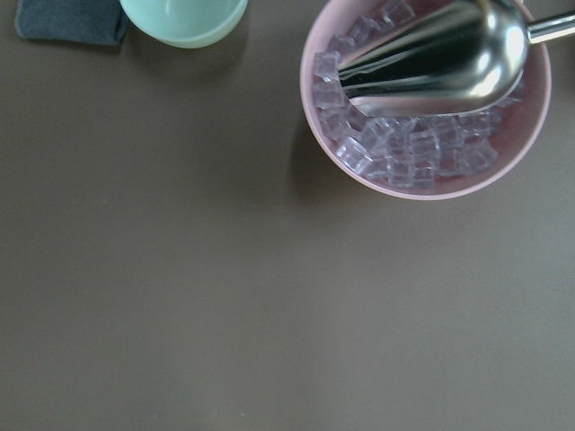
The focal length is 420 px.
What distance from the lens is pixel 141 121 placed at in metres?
0.461

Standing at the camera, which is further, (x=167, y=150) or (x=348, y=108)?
(x=167, y=150)

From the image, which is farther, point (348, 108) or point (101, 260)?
point (101, 260)

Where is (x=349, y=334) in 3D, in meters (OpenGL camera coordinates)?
(0.063, -0.123, -0.426)

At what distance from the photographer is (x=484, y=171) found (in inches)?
13.78

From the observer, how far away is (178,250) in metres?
0.448

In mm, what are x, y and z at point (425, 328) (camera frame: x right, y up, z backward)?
(138, -115, -420)

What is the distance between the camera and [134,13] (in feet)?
1.427

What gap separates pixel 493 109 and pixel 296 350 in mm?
300

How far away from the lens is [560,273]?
41.2cm

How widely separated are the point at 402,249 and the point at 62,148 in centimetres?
38.9

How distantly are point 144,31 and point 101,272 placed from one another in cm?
25.9

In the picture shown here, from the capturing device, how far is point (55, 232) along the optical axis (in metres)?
0.461

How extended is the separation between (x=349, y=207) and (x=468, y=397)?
0.222 metres

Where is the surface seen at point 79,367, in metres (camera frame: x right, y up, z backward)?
(-0.226, -0.166, -0.448)

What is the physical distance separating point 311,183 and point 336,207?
0.121 feet

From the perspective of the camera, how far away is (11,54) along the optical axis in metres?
0.478

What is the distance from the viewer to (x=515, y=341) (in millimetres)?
412

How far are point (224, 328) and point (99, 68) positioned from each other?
1.055ft

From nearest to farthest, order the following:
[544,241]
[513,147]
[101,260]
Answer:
[513,147] < [544,241] < [101,260]

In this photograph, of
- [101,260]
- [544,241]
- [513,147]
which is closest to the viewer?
[513,147]

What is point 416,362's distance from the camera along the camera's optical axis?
1.373 feet

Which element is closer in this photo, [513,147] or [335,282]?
[513,147]
